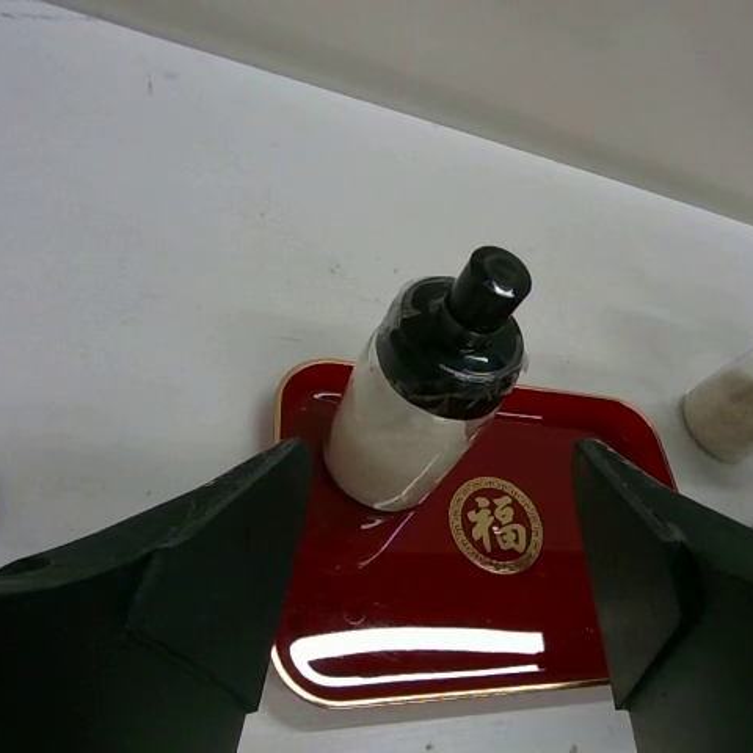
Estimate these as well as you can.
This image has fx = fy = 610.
Operator: How far am I from the bottle at (435, 369), measured at the fingertips? Answer in a sentence.
Robot: It's 8.2 cm.
Operator: Estimate how far the black cap at (491, 286) sits to the left or right of the gripper tips. Tell me briefly.
Robot: Close to 1.7 cm to the right.
Operator: What lateral offset separates the tray at (403, 612) from the gripper's fingertips? Tell me briefly.
Robot: 2.0 cm to the left.
Operator: Along the gripper's pointing direction, would the black cap at (491, 286) lie beyond a 20 cm advance? Reply YES or NO.
Robot: NO.
